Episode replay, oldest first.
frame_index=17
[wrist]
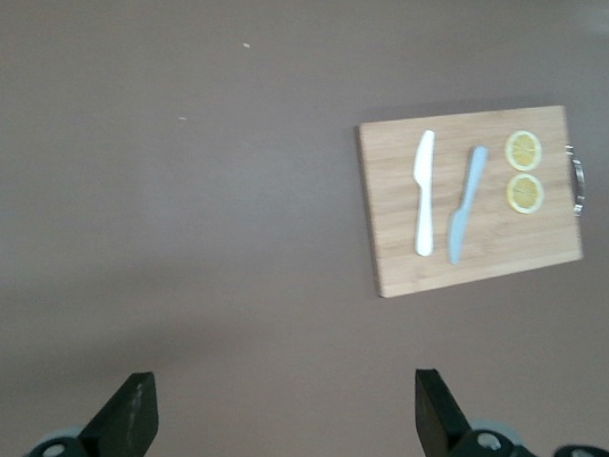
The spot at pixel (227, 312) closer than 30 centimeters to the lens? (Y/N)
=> N
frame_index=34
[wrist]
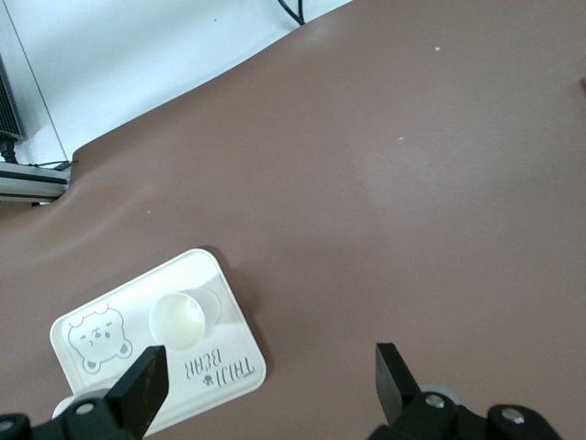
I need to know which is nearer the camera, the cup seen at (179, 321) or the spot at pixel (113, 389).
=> The spot at pixel (113, 389) sits closer.
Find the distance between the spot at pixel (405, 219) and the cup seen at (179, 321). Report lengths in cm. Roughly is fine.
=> Around 35 centimeters, point to point.
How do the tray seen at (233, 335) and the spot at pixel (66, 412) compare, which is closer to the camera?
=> The closer one is the spot at pixel (66, 412).
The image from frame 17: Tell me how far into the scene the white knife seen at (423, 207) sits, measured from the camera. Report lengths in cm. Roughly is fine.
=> Approximately 61 centimeters.
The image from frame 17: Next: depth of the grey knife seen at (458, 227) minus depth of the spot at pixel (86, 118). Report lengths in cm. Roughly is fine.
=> About 9 centimeters.
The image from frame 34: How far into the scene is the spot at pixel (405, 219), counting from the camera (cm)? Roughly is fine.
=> Close to 48 centimeters.
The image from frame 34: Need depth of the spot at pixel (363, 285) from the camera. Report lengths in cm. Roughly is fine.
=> I'd estimate 49 centimeters.
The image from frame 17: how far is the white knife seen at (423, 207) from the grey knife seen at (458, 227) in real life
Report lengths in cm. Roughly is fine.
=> Roughly 6 centimeters in a straight line.
